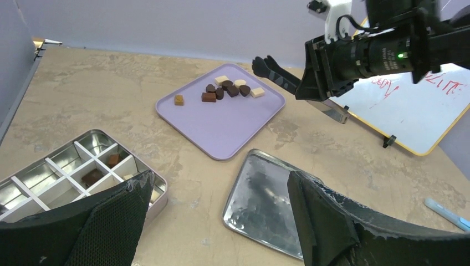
Does the compartmented silver tin located at (57,178) have to shift right or left so it's in the horizontal middle of the photo? Answer: Right
So, are my fingers currently left of the lilac tray located at (219,124)? Answer: Nope
Against the lilac tray located at (219,124), is the compartmented silver tin located at (57,178) farther from or nearer to the camera? Reply farther or closer. Answer: Closer
With respect to the picture, does the lilac tray located at (219,124) head down or up to reach the compartmented silver tin located at (57,178)? Answer: Down
